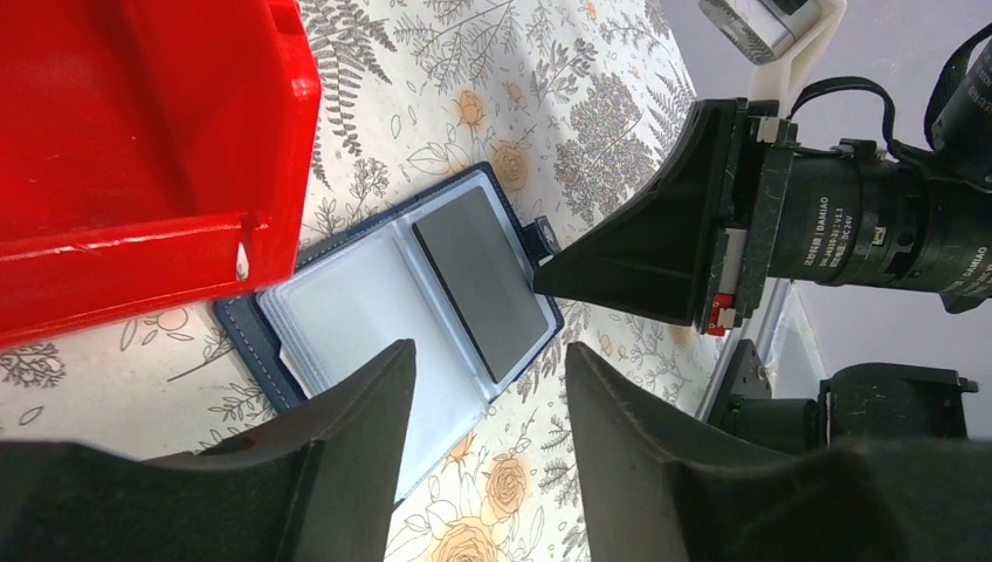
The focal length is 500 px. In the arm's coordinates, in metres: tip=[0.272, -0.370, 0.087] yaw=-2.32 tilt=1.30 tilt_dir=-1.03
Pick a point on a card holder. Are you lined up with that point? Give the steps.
Card holder: at (421, 278)
Spot straight below the gripper: (358, 373)
Gap right in the image ~ 0.019 m
Gap up in the image ~ 0.042 m
Image right, in the arm's axes = (cos(yaw), sin(yaw)) = (cos(-2.32), sin(-2.32)) = (-0.681, -0.732)
Image up, in the arm's axes = (-sin(yaw), cos(yaw)) = (0.732, -0.681)
Move = gap right * image right + gap up * image up = 0.019 * (-0.681, -0.732) + 0.042 * (0.732, -0.681) = (0.018, -0.043) m
New position = tip + move = (0.272, -0.370) + (0.018, -0.043) = (0.290, -0.413) m
Distance to move = sqrt(0.018**2 + (-0.043)**2) = 0.047 m
Lined up (within 0.02 m)? 0.047 >= 0.02, so no
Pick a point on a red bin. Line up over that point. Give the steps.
Red bin: at (159, 93)
Spot straight below the gripper: (358, 373)
Gap right in the image ~ -0.086 m
Gap up in the image ~ 0.080 m
Image right, in the arm's axes = (cos(yaw), sin(yaw)) = (cos(-2.32), sin(-2.32)) = (-0.681, -0.732)
Image up, in the arm's axes = (-sin(yaw), cos(yaw)) = (0.732, -0.681)
Move = gap right * image right + gap up * image up = -0.086 * (-0.681, -0.732) + 0.080 * (0.732, -0.681) = (0.117, 0.008) m
New position = tip + move = (0.272, -0.370) + (0.117, 0.008) = (0.389, -0.362) m
Distance to move = sqrt(0.117**2 + 0.008**2) = 0.117 m
Lined up already (within 0.02 m)? 0.117 >= 0.02, so no
